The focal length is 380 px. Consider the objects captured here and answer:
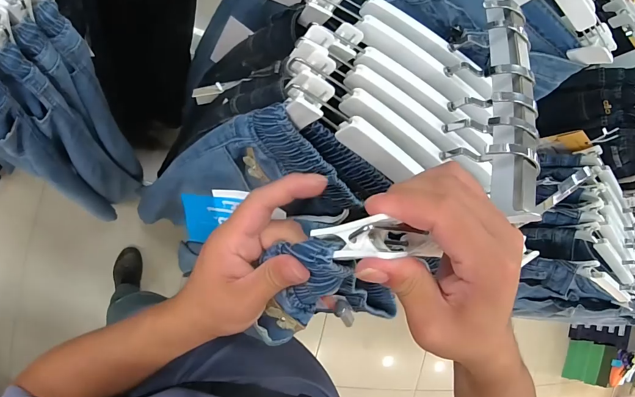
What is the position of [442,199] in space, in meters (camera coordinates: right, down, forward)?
(0.060, 0.000, 0.171)

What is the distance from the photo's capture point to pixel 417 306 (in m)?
0.184

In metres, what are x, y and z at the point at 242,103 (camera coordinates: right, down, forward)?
(-0.070, -0.093, 0.350)

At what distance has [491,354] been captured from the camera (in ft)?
0.619

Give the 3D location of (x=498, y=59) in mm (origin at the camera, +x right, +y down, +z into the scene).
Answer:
(156, -117, 275)

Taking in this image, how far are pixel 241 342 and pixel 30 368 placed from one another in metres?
0.231

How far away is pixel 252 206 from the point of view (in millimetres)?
237

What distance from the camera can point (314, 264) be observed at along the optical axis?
217 mm

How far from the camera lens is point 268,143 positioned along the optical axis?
328 mm

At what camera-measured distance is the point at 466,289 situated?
173 mm

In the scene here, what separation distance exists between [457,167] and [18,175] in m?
1.325

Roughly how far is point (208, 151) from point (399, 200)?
0.286m

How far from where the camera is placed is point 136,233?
1.189 metres

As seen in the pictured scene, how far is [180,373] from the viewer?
0.325 metres

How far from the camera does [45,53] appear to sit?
0.884 feet
